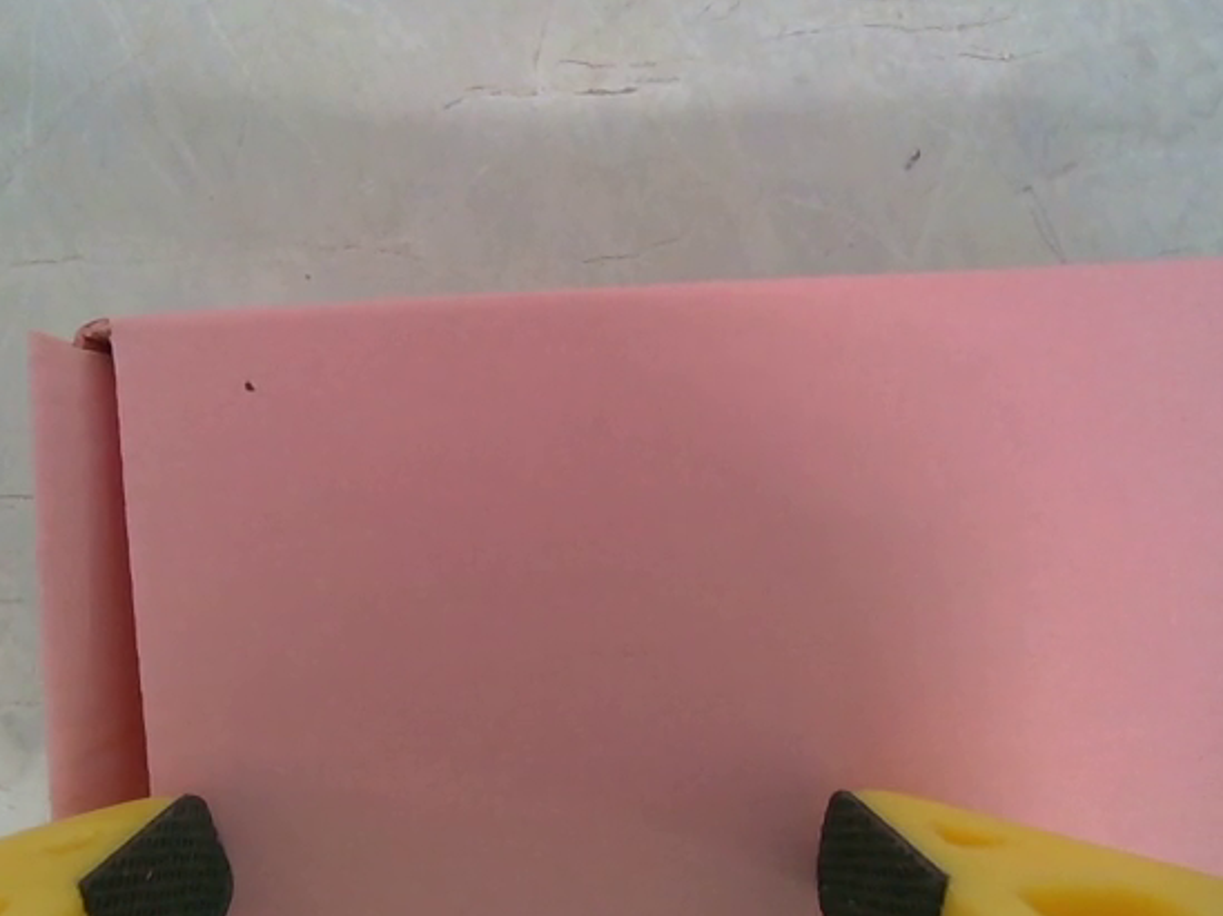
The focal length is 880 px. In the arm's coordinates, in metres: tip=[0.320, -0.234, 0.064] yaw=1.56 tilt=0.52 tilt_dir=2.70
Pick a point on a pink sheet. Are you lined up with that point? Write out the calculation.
Pink sheet: at (540, 596)
Going straight down, the gripper lands at: (507, 833)
Offset right in the picture ≈ 0.003 m
Offset up in the picture ≈ 0.025 m
Picture right, in the arm's axes = (cos(yaw), sin(yaw)) = (cos(1.56), sin(1.56)) = (0.011, 1.000)
Picture up, in the arm's axes = (-sin(yaw), cos(yaw)) = (-1.000, 0.011)
Move = offset right * picture right + offset up * picture up = 0.003 * (0.011, 1.000) + 0.025 * (-1.000, 0.011) = (-0.025, 0.003) m
New position = tip + move = (0.320, -0.234) + (-0.025, 0.003) = (0.295, -0.231) m
Length of the move = sqrt((-0.025)^2 + 0.003^2) = 0.025 m
Lined up (within 0.02 m)? 0.025 >= 0.02, so no
